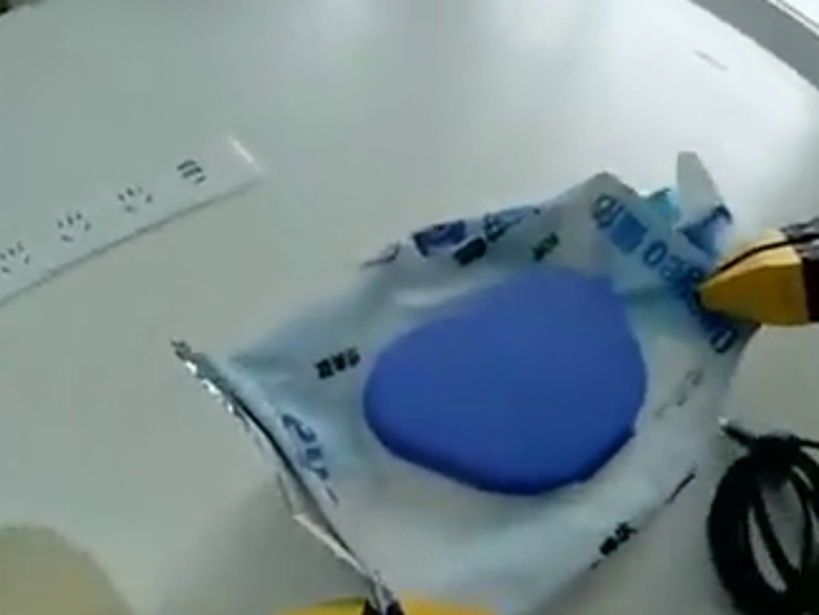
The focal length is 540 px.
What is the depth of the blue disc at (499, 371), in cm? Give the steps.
True size ≈ 7.1 cm
Edges: (465, 303), (557, 488)
Size in pixels = √((557 - 465)² + (488 - 303)²) = 207 px
Depth = focal length · true size / size in pixels = 540 · 7.1 / 207 = 18.5 cm
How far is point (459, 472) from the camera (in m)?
0.145
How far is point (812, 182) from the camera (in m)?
0.475
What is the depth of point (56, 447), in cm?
20.4
